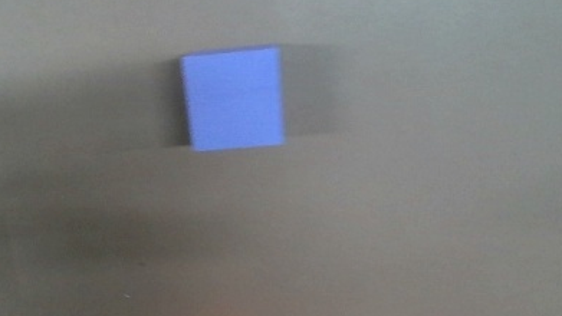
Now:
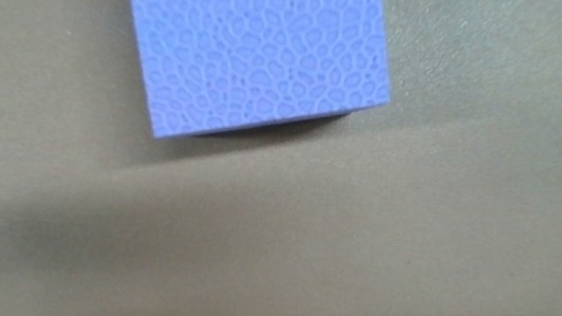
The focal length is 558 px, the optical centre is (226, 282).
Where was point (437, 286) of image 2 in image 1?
[322, 200]
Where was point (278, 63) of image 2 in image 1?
[248, 124]
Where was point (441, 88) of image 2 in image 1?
[327, 113]
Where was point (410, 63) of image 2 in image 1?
[313, 101]
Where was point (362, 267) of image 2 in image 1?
[289, 190]
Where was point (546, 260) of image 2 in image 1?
[372, 191]
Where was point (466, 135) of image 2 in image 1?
[337, 134]
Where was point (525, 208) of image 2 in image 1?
[362, 168]
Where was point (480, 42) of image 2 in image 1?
[344, 94]
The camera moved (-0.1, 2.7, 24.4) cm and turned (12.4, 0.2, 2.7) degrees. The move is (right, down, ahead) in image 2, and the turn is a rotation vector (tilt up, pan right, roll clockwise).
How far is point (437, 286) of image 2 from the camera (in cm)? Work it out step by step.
Match in image 1: (322, 200)
Lens distortion: small
Corrected for the turn = (322, 200) rotated by (-12.4, -0.2, -2.7) degrees = (318, 317)
Shift in x = 318 − 437 = -119 px
Pixels from centre = 318 − 226 = 92 px
Depth = (focal length × move right − pixels from centre × move ahead) ÷ shift = (558 × (-0.1) − 92 × 24.4) ÷ (-119) = (-55.8 − 2244.8) ÷ (-119) = -2300.6 ÷ (-119) = 19.3 cm
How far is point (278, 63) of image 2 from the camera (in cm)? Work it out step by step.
Match in image 1: (248, 124)
Lens distortion: small
Corrected for the turn = (248, 124) rotated by (-12.4, -0.2, -2.7) degrees = (241, 248)
Shift in y = 248 − 63 = 185 px
Pixels from centre = 248 − 282 = -34 px
Depth = (focal length × move down − pixels from centre × move ahead) ÷ shift = (558 × 2.7 − (-34) × 24.4) ÷ 185 = (1506.6 − (-829.6)) ÷ 185 = 2336.2 ÷ 185 = 12.6 cm
